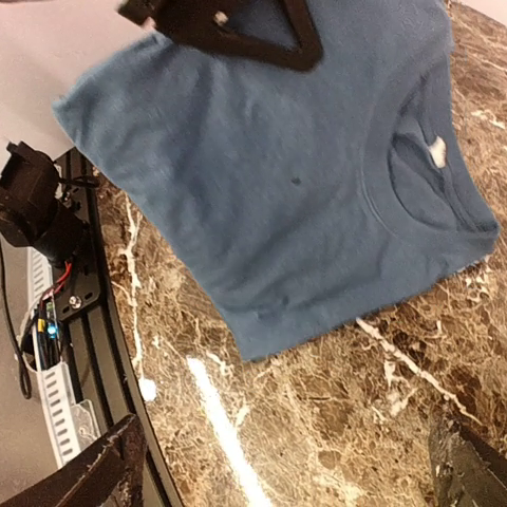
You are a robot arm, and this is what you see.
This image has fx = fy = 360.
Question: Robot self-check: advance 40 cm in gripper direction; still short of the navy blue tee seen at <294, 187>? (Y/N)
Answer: N

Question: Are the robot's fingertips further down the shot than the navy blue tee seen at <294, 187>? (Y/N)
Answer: Y

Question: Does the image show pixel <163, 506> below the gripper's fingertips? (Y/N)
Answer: Y

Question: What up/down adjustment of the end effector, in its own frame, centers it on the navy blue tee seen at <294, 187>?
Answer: up 3.2 cm

